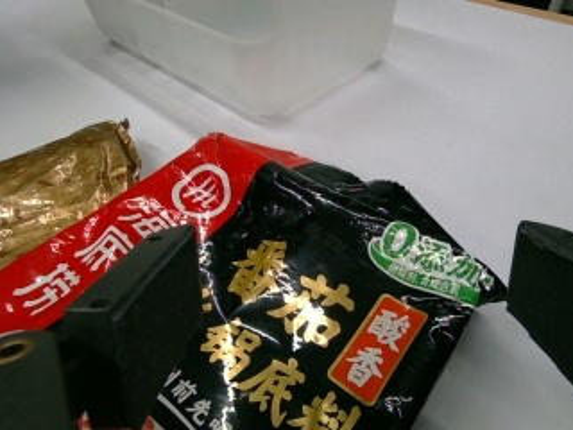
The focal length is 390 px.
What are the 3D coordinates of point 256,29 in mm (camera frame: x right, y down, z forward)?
(-24, -157, 332)

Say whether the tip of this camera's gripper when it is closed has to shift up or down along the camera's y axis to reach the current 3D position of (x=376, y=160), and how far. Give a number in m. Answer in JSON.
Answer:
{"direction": "up", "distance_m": 0.037}

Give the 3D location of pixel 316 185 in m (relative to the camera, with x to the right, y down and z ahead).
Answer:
(0.012, -0.012, 0.153)

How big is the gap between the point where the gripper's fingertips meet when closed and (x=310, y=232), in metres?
0.032

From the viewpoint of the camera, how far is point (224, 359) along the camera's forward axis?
0.123m

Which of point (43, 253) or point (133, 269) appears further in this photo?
point (43, 253)

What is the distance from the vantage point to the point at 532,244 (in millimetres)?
82

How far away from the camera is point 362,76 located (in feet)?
0.895

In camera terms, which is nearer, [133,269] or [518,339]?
[133,269]

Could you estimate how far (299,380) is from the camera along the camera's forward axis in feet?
0.377

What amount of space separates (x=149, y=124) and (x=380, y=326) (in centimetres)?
20.3

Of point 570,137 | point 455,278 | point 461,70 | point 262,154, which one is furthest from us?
point 461,70

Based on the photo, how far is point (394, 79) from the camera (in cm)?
26.8

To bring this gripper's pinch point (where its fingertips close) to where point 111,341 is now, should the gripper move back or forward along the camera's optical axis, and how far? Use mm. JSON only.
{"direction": "back", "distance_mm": 47}

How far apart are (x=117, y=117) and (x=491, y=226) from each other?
0.236 metres

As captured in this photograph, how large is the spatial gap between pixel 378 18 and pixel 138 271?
0.237 metres

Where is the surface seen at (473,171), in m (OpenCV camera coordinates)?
(0.101, -0.024, 0.202)

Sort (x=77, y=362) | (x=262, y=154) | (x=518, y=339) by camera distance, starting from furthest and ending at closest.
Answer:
1. (x=262, y=154)
2. (x=518, y=339)
3. (x=77, y=362)

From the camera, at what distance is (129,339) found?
6.7 centimetres

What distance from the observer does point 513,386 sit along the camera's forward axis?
0.430ft

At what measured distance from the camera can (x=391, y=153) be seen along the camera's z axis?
21.7cm

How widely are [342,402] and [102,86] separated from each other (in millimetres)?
280

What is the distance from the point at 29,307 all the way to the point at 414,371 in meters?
0.122

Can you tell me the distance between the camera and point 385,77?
0.886 ft

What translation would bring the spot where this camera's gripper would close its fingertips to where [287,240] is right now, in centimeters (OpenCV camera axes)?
(-1.8, 0.3, 3.2)

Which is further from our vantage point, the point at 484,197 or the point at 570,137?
the point at 570,137

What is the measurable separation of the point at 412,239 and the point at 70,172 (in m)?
0.153
